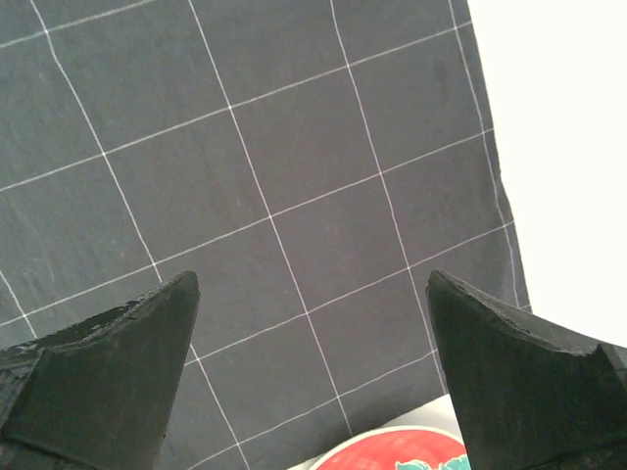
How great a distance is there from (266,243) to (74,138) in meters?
0.154

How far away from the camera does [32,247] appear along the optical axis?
27.0 centimetres

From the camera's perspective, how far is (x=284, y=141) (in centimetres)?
29.2

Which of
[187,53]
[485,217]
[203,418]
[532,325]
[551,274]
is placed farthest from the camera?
[551,274]

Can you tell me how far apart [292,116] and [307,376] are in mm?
215

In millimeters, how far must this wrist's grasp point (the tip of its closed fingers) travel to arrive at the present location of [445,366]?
57

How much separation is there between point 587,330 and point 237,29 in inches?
16.90

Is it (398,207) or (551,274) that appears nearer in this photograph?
(398,207)

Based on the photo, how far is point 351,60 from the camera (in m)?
0.293

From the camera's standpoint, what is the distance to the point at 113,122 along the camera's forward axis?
268 millimetres

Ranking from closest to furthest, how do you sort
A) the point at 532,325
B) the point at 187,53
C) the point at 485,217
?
the point at 532,325 < the point at 187,53 < the point at 485,217

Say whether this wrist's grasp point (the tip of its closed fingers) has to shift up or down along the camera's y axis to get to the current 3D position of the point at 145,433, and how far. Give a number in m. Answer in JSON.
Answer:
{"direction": "down", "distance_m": 0.036}

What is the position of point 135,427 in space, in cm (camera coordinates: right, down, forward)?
(-4.6, 4.9, 9.6)

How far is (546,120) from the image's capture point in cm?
33.8

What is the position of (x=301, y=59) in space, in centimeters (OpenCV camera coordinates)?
(-1.1, -13.2, 28.5)

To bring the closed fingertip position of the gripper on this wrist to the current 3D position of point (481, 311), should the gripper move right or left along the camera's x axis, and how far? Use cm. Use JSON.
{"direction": "right", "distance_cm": 4.6}

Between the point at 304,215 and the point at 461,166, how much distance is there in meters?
0.142

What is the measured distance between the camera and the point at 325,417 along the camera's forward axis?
0.337 metres

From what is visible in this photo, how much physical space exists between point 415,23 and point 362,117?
8.4cm

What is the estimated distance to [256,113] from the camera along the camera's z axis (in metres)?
0.285

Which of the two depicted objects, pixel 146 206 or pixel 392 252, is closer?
pixel 146 206

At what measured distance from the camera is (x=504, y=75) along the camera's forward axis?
1.054 feet

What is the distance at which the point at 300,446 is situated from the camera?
337 millimetres

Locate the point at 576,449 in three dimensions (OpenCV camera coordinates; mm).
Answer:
(47, 39, 69)

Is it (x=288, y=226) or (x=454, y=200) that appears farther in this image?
(x=454, y=200)

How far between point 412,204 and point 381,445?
0.213 metres

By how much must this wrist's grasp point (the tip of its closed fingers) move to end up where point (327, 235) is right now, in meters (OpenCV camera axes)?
(0.011, -0.016, 0.162)
